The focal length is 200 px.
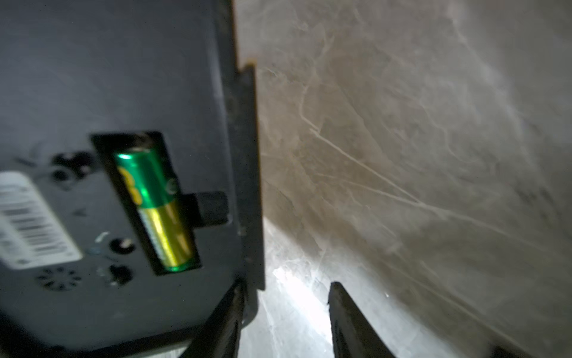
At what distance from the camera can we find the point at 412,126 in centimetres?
11.8

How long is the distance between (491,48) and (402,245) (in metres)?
0.105

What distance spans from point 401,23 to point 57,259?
0.198m

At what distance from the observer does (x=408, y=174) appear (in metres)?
0.115

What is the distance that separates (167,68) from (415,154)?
12.3cm

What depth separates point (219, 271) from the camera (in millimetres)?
82

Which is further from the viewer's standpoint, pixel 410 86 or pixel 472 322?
pixel 410 86

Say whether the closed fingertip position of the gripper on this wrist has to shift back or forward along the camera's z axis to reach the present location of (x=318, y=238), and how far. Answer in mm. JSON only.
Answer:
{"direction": "forward", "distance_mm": 46}

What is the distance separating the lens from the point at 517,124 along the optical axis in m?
0.094

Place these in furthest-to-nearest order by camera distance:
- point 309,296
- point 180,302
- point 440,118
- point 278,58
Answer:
point 278,58, point 309,296, point 440,118, point 180,302

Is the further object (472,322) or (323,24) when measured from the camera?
(323,24)

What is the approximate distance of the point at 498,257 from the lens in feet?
0.302

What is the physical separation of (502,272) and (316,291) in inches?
3.76

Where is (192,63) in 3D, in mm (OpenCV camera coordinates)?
(-22, -25, 47)

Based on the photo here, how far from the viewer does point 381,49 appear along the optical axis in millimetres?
133

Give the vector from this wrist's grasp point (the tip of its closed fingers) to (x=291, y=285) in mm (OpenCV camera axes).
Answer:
(4, 23, 54)

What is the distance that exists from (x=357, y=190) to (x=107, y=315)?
13.6 cm

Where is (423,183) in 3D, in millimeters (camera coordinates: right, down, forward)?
(77, 3, 111)

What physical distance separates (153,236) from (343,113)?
12.9 cm

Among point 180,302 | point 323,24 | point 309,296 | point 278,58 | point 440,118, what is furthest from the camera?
point 278,58

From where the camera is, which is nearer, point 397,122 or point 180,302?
point 180,302

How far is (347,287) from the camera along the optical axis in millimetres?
127

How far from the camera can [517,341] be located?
0.282ft

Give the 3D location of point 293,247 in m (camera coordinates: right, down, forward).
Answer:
(0.007, 0.048, 0.151)

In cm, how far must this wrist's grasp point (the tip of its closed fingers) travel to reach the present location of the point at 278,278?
6.4

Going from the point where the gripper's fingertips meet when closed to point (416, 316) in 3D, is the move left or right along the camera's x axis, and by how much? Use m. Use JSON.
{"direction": "right", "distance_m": 0.069}

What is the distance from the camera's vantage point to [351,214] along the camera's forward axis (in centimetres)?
13.1
